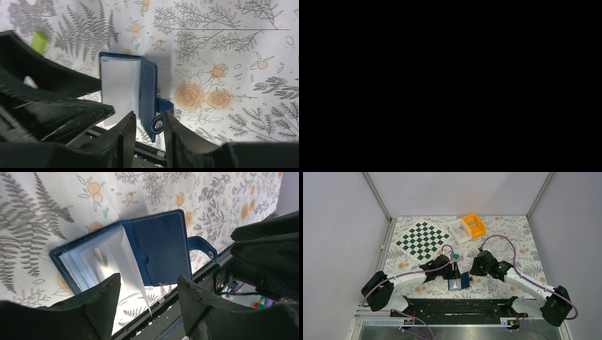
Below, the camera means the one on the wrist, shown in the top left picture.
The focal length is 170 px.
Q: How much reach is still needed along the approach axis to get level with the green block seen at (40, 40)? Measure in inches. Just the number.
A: 8.1
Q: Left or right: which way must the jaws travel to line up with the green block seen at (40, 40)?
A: left
